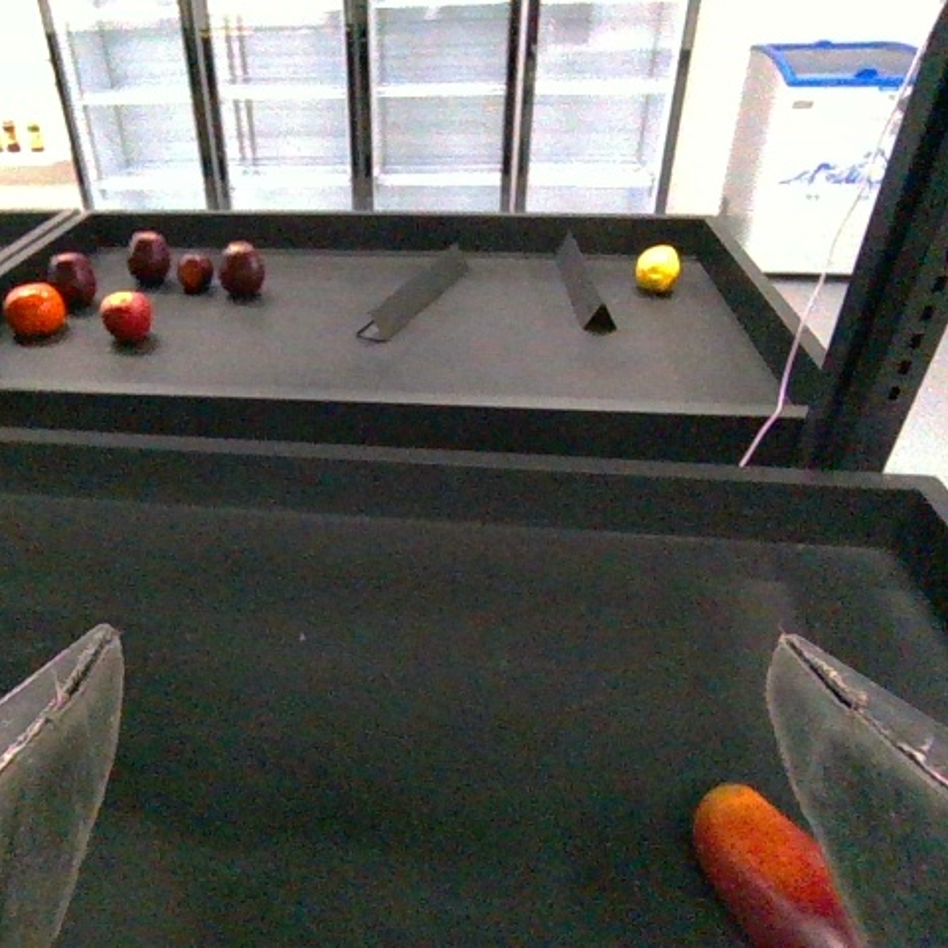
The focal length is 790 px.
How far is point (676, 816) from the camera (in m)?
0.498
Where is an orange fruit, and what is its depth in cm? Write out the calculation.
Location: (36, 313)
Edges: (7, 320), (63, 301)
Size in pixels = √((63 - 7)² + (320 - 301)²) = 59 px
Real size ≈ 8.1 cm
Distance = focal length × real size / size in pixels = 790 × 8.1 / 59 = 108.5 cm
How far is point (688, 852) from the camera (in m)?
0.477
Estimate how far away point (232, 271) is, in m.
1.207
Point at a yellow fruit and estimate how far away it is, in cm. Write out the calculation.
Location: (656, 267)
Edges: (657, 245), (657, 295)
Size in pixels = 295 - 245 = 50 px
Real size ≈ 7.8 cm
Distance = focal length × real size / size in pixels = 790 × 7.8 / 50 = 123.2 cm
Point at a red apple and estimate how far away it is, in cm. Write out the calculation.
Location: (125, 316)
Edges: (126, 291), (126, 346)
Size in pixels = 346 - 291 = 55 px
Real size ≈ 7.7 cm
Distance = focal length × real size / size in pixels = 790 × 7.7 / 55 = 110.6 cm
